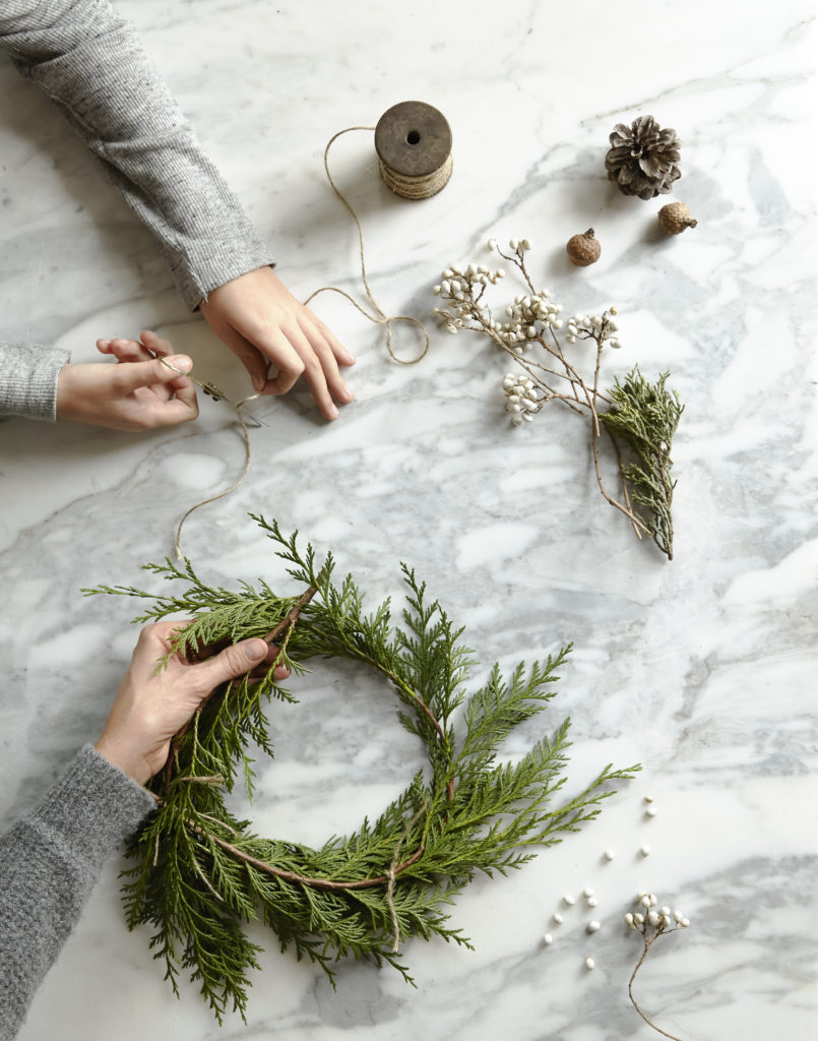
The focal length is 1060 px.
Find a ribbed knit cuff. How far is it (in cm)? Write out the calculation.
Pixel: (93, 806)
Edges: (33, 822), (144, 789)
Size in pixels = sqrt((144 - 33)^2 + (822 - 789)^2) = 116 px
Real size: about 8.4 cm
Distance from the camera = focal length * real size / size in pixels = 1060 * 8.4 / 116 = 76.8 cm
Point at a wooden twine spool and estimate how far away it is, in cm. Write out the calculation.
Pixel: (415, 148)
Edges: (406, 101), (421, 198)
Size in pixels = sqrt((421 - 406)^2 + (198 - 101)^2) = 98 px
Real size: about 7.4 cm
Distance from the camera = focal length * real size / size in pixels = 1060 * 7.4 / 98 = 80.0 cm
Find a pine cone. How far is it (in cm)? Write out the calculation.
Pixel: (643, 159)
Edges: (638, 118), (647, 198)
Size in pixels = sqrt((647 - 638)^2 + (198 - 118)^2) = 81 px
Real size: about 6.3 cm
Distance from the camera = focal length * real size / size in pixels = 1060 * 6.3 / 81 = 82.4 cm
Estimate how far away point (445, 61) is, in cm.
86.6
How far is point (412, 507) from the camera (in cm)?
84.9
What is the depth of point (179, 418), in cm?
83.9
